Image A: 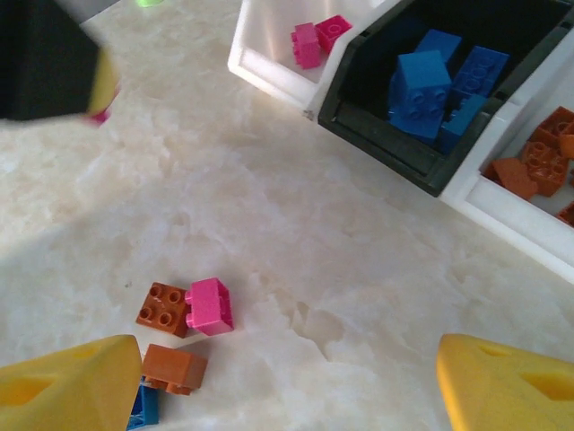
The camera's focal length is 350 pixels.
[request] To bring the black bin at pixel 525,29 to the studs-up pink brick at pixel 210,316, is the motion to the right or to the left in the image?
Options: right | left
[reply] left
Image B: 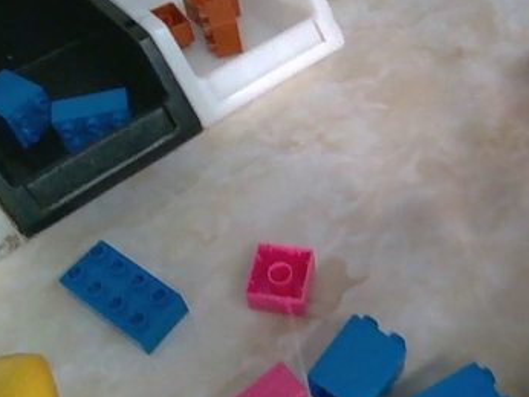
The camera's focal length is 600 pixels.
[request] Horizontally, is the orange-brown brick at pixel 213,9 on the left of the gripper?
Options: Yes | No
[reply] Yes
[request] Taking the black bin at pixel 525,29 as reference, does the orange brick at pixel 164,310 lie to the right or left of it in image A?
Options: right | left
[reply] left
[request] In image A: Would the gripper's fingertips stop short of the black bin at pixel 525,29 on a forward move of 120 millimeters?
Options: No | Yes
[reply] Yes
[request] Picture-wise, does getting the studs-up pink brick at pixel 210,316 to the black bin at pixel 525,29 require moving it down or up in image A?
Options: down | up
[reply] up
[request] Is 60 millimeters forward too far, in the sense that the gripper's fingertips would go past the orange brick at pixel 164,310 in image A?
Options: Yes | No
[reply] No
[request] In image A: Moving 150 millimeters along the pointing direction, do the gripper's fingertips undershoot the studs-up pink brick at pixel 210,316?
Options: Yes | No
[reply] No
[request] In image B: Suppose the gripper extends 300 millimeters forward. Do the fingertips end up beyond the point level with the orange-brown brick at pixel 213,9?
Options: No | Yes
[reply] No
